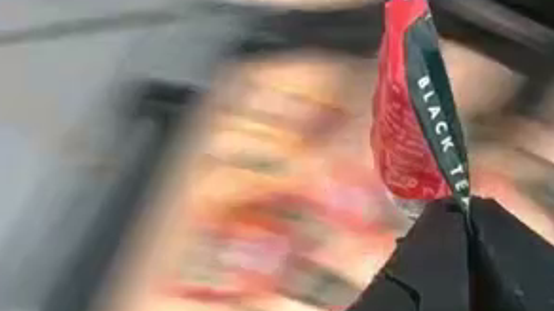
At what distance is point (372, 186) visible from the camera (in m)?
0.439

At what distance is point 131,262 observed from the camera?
0.472 metres

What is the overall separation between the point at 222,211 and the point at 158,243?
0.050 metres

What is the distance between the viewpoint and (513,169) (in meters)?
0.403

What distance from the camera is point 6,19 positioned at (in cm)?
311.8

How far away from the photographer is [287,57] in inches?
23.45

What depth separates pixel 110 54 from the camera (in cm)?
258.0

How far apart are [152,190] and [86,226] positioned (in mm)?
54

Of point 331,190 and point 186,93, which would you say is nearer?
point 331,190

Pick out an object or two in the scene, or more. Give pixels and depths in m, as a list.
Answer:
- red tea sachet [418, 120]: 0.107 m

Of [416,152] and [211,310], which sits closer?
[416,152]

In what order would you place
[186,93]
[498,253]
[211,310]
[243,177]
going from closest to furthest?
[498,253] < [211,310] < [243,177] < [186,93]

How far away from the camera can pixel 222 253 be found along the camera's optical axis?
0.445m

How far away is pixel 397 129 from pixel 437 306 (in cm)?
5.4

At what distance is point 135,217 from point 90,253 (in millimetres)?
45

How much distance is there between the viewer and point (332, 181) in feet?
1.501

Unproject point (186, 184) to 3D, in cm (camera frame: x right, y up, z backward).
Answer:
(-6.8, -2.2, -51.2)

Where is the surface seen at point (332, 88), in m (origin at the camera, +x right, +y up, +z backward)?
(0.050, 0.059, -0.537)
